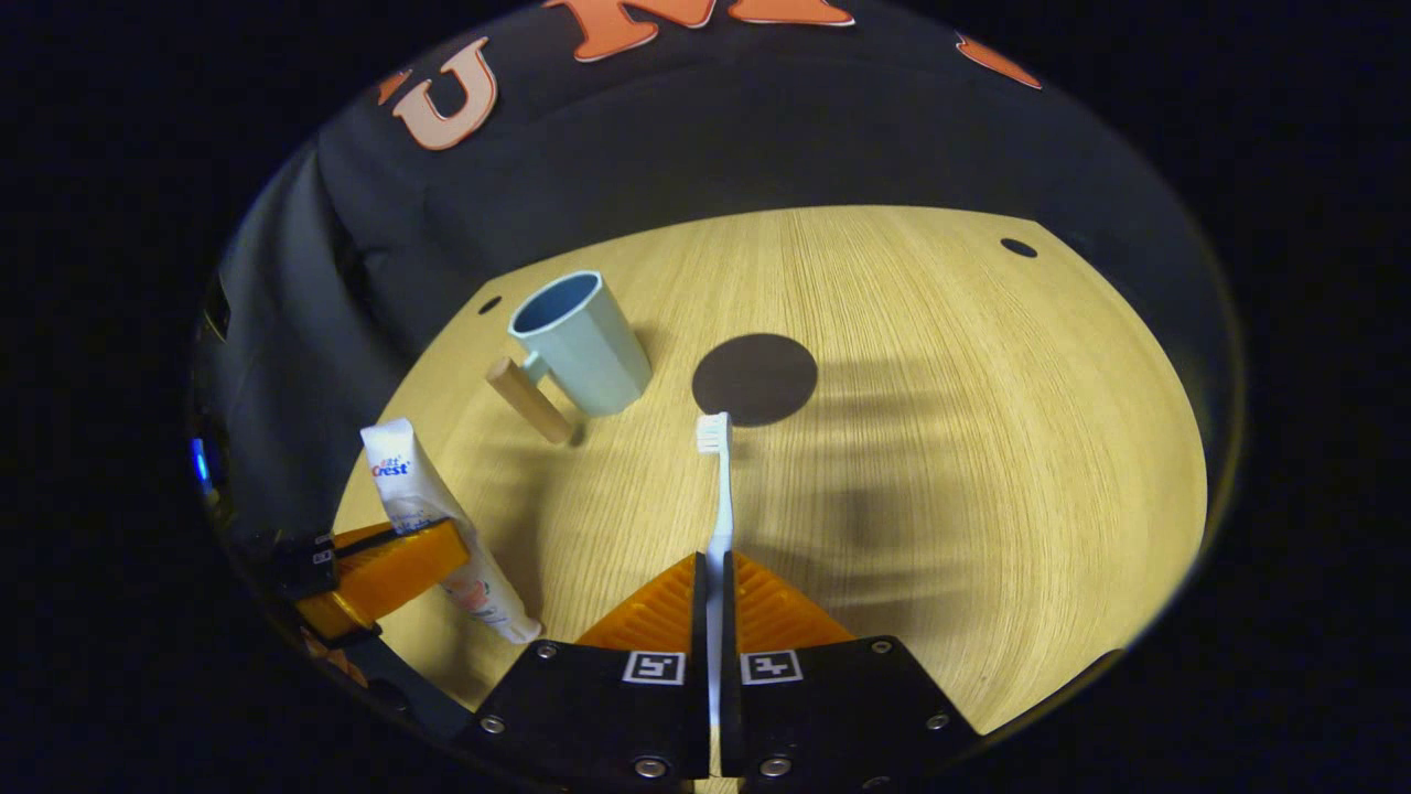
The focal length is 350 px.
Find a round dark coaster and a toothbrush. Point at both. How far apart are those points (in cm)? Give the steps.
Round dark coaster: pixel (756, 376), depth ≈ 25.9 cm
Toothbrush: pixel (712, 426), depth ≈ 18.9 cm
Offset in the image plane ≈ 5.0 cm
Depth offset = 25.9 - 18.9 = 7.0 cm
Total distance = sqrt(offset in the image plane^2 + depth offset^2) = sqrt(5.0^2 + 7.0^2) = 8.6 cm
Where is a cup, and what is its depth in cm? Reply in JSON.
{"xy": [570, 329], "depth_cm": 20.5}
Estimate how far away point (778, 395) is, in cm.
24.3
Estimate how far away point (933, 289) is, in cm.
27.3
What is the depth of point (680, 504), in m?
0.211
